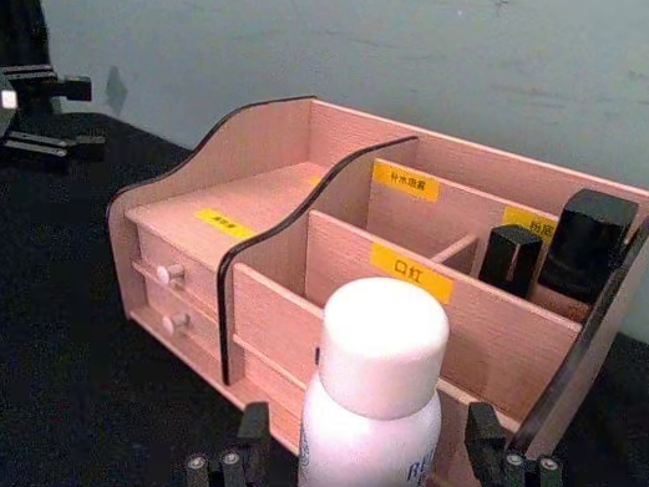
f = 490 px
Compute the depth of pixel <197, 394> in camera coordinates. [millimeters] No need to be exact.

approx. 302 mm

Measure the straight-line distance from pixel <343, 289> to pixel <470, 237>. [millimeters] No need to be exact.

approx. 163 mm

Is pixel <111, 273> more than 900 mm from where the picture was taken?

no

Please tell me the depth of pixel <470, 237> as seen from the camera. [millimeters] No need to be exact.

approx. 284 mm

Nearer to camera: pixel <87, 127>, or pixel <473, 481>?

pixel <473, 481>

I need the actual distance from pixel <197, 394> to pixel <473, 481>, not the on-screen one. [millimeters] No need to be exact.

approx. 179 mm

